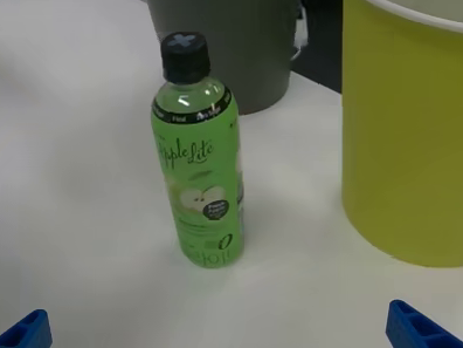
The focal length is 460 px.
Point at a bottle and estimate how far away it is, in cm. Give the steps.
Position in the image: (195, 128)
Endpoints: (158, 152), (239, 147)
Size in pixels = √((239 - 158)² + (152 - 147)²) = 81 px
Physical size ≈ 5.8 cm
Distance = focal length · physical size / size in pixels = 460 · 5.8 / 81 = 32.9 cm
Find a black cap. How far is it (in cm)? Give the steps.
Position in the image: (184, 58)
Endpoints: (182, 31), (188, 84)
Size in pixels = √((188 - 182)² + (84 - 31)²) = 53 px
Physical size ≈ 3.4 cm
Distance = focal length · physical size / size in pixels = 460 · 3.4 / 53 = 29.5 cm
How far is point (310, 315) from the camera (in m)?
0.375
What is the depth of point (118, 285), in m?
0.411
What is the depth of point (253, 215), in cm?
45.7
